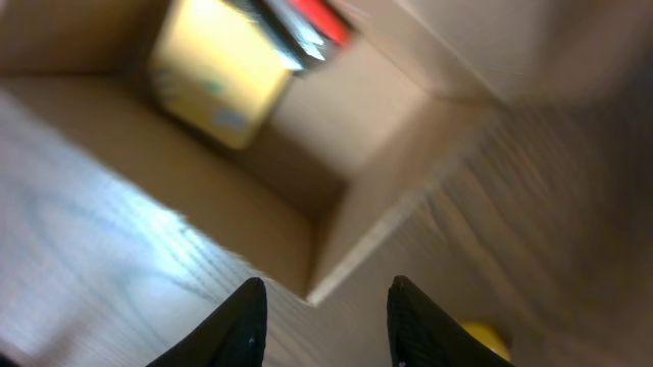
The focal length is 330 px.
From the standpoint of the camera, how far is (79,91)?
0.642 feet

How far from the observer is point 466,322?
0.962 feet

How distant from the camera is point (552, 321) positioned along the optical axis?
0.291m

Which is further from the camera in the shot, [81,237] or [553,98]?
[81,237]

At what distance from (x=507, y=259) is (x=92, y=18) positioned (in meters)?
0.335

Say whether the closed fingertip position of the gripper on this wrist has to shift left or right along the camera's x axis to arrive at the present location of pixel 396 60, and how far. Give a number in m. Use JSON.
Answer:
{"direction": "right", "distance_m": 0.049}

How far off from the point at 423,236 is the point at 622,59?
18.3cm

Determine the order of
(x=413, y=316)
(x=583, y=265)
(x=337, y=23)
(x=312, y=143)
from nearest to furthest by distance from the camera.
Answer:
1. (x=413, y=316)
2. (x=337, y=23)
3. (x=312, y=143)
4. (x=583, y=265)

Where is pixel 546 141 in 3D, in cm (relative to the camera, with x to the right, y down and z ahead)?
(16.5, -3.0, 24.4)

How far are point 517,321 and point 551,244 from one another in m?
0.078

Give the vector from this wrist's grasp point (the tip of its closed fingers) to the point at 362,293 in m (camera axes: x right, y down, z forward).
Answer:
(0.034, 0.061, 0.191)

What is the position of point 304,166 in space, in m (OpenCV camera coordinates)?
(-0.014, -0.012, 0.252)

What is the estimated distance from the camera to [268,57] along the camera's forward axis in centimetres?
21.9

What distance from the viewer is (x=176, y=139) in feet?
0.750

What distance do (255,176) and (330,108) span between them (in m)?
0.077

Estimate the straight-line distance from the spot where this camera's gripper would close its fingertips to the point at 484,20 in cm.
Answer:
12.9

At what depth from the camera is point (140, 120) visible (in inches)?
8.56

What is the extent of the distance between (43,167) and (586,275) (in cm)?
45.2

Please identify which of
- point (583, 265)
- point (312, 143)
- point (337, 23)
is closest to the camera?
point (337, 23)

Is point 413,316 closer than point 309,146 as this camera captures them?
Yes

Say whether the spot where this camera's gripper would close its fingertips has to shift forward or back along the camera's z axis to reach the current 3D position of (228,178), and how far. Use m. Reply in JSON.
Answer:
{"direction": "forward", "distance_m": 0.140}

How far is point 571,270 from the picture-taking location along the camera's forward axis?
275 millimetres

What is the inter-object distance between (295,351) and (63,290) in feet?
0.706

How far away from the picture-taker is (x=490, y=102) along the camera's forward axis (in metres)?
0.153

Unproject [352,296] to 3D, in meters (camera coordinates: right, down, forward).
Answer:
(0.025, 0.099, 0.287)

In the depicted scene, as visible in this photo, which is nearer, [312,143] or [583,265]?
[312,143]

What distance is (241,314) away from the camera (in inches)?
2.93
